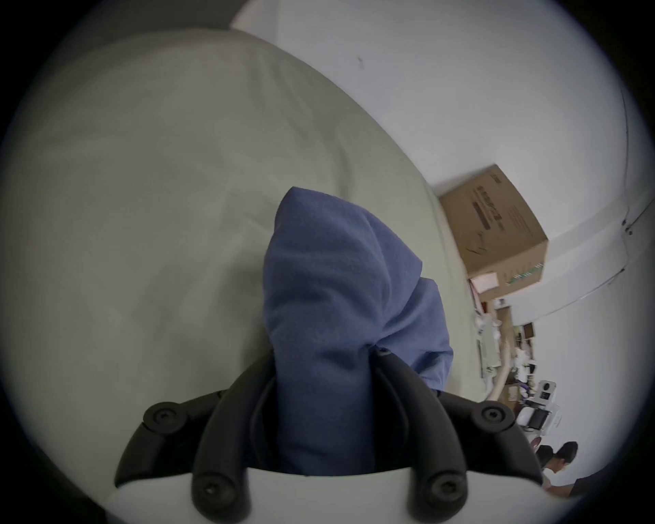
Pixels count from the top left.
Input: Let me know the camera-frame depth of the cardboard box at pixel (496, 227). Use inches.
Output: 29.4in
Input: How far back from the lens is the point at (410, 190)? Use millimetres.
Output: 519mm
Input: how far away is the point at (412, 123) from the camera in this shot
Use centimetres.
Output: 75.4cm
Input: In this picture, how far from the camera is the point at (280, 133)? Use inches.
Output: 7.5in
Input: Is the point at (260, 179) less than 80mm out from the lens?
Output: no
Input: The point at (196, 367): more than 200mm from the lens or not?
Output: no
